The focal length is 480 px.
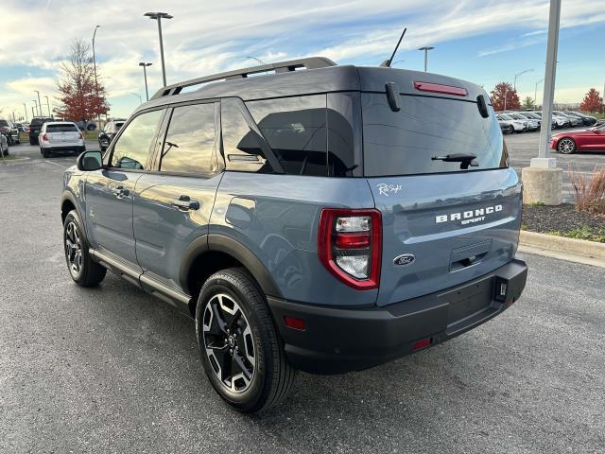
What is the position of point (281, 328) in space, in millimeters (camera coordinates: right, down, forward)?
(-108, 515, 2436)

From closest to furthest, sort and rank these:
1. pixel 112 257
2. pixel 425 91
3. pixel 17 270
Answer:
pixel 425 91, pixel 112 257, pixel 17 270

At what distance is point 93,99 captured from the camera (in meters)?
42.1

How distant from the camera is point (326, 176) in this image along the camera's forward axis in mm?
2324

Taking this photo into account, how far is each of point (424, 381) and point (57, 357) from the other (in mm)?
2608

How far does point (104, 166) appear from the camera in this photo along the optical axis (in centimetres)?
433

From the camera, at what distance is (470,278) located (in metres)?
2.74

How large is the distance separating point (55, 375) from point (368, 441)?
215 centimetres

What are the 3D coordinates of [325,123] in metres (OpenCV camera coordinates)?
(0.11, -0.51, 2.37)

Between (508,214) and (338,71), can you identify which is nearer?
(338,71)

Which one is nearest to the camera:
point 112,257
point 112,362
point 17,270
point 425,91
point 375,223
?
point 375,223

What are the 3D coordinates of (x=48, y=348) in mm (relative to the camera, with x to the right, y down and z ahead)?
(-1926, 922, 3650)

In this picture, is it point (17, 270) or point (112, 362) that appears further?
point (17, 270)

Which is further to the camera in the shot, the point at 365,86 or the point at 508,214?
the point at 508,214

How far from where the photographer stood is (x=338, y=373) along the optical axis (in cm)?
242

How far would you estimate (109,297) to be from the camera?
473 centimetres

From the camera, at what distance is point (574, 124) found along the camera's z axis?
3716 cm

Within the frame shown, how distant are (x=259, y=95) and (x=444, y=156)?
3.62 feet

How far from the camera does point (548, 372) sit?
3.23m

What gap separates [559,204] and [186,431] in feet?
24.3

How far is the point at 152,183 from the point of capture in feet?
11.4

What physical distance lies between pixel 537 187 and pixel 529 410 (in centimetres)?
604

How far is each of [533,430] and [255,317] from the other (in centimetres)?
163
